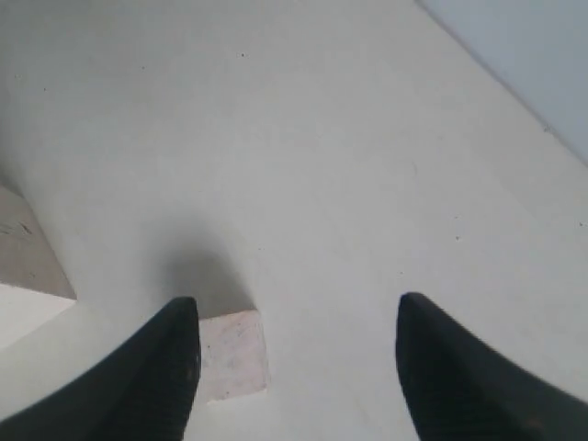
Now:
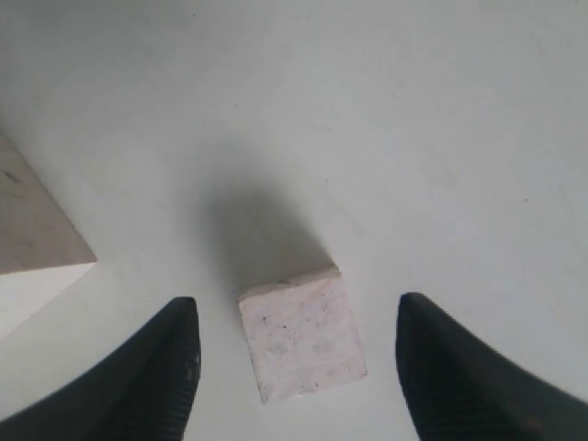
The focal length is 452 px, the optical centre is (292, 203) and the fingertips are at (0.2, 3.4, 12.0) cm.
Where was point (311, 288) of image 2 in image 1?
[232, 318]
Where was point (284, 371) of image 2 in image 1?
[204, 381]
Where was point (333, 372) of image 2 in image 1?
[241, 384]
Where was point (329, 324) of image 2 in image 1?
[241, 347]
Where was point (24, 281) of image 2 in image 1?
[24, 298]
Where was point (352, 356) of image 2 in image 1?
[255, 372]
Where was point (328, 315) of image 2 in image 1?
[241, 340]
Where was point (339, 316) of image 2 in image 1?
[249, 341]
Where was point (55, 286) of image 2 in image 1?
[46, 312]
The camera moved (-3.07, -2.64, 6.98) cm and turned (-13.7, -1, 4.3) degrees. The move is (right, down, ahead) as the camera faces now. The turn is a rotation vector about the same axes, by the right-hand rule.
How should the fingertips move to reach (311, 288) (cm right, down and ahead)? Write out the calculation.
In image 1: (232, 318)
Lens distortion: small
With the camera's turn undone = (232, 318) rotated by (13.7, 1, -4.3) degrees = (246, 211)
Disparity in y = 211 - 288 = -77 px
Pixels from centre = 211 - 203 = 8 px
Depth = (focal length * move down - pixels from centre * move ahead) / disparity = (452 * (-2.64) - 8 * 6.98) / (-77) = (-1193.28 - 55.84) / (-77) = -1249.12 / (-77) = 16.2 cm
Right of the camera = (x - centre x) * depth / focal length = (311 - 292) * 16.2 / 452 = 0.7 cm
Down from the camera = (y - centre y) * depth / focal length = (288 - 203) * 16.2 / 452 = 3.0 cm
From the fingertips = (right, down, depth) - fingertips = (0.7, 3.0, 16.2) - (0.2, 3.4, 12.0) = (0.5, -0.4, 4.2) cm
Between the fingers? no
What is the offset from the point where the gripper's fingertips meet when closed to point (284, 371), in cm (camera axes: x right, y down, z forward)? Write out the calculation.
In image 1: (204, 381)
Lens distortion: small
With the camera's turn undone = (204, 381) rotated by (13.7, 1, -4.3) degrees = (226, 270)
Disparity in y = 270 - 371 = -101 px
Pixels from centre = 270 - 203 = 67 px
Depth = (focal length * move down - pixels from centre * move ahead) / disparity = (452 * (-2.64) - 67 * 6.98) / (-101) = (-1193.28 - 467.66) / (-101) = -1660.94 / (-101) = 16.4 cm
Right of the camera = (x - centre x) * depth / focal length = (284 - 292) * 16.4 / 452 = -0.3 cm
Down from the camera = (y - centre y) * depth / focal length = (371 - 203) * 16.4 / 452 = 6.1 cm
From the fingertips = (right, down, depth) - fingertips = (-0.3, 6.1, 16.4) - (0.2, 3.4, 12.0) = (-0.5, 2.7, 4.4) cm
Between the fingers? no
